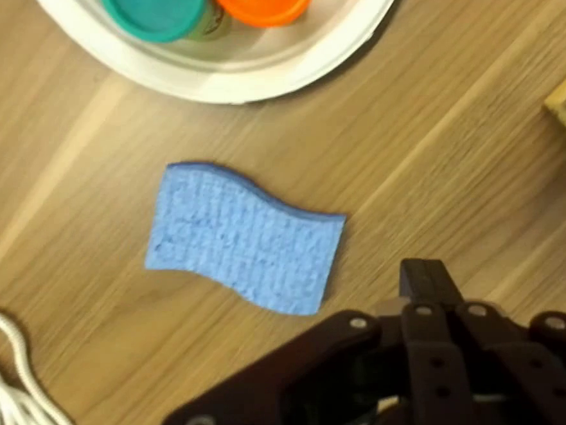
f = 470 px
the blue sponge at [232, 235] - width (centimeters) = 6.4
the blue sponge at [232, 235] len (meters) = 0.108
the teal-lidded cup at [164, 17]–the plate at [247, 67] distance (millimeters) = 53
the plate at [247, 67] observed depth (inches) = 10.3
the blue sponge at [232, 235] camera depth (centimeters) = 28.5
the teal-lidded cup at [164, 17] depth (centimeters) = 21.9
